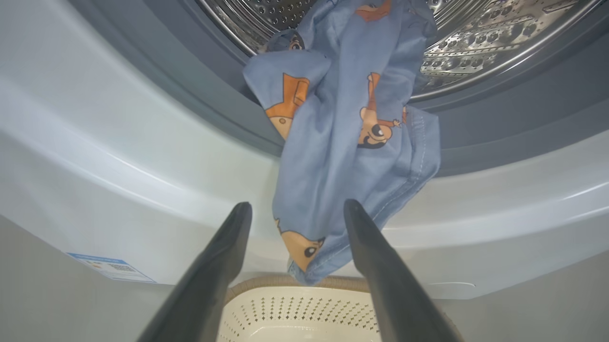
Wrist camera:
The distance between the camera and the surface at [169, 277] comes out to 28.4 centimeters.
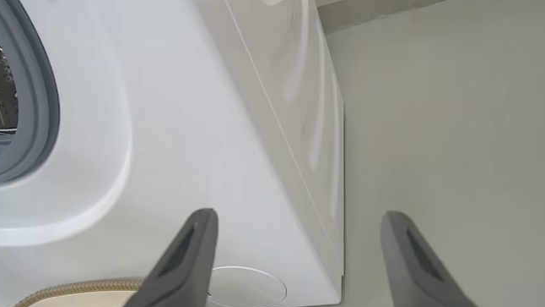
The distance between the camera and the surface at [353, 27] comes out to 95.8 centimeters.
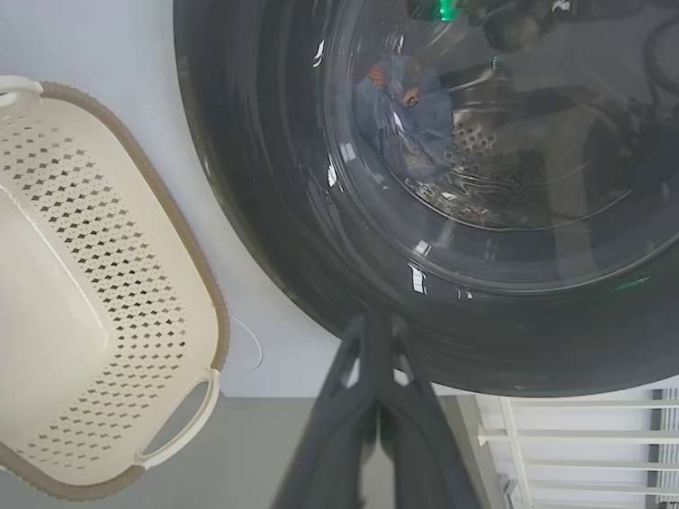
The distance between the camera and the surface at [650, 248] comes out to 30.2 centimeters.
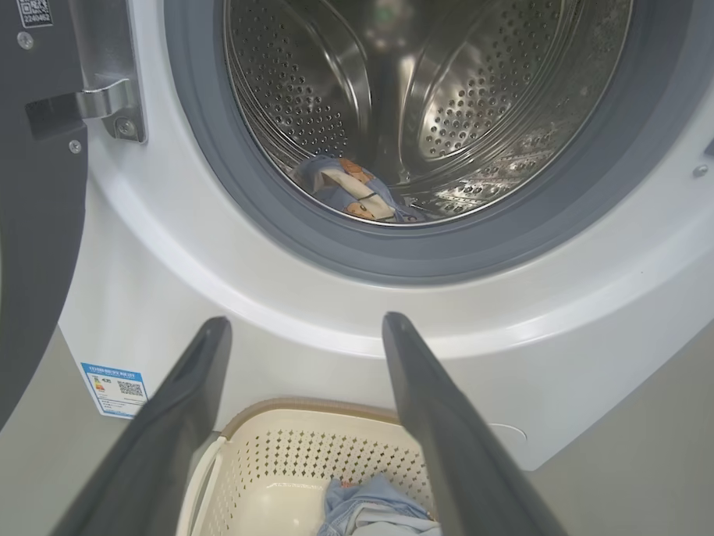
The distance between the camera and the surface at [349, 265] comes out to 31.8 centimeters.
